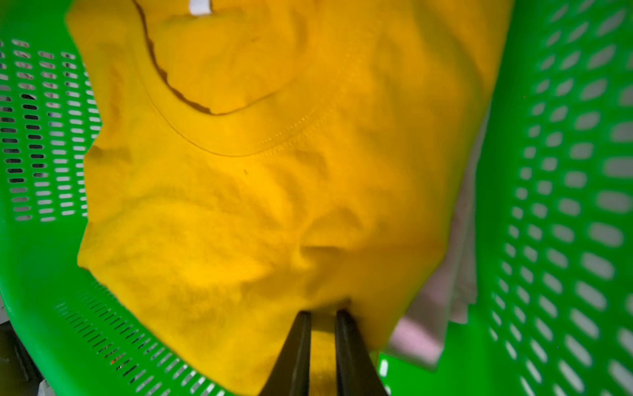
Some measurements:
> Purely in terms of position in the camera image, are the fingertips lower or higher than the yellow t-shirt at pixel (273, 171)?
lower
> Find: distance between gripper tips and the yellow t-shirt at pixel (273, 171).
2.6 in
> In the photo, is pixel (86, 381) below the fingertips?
yes
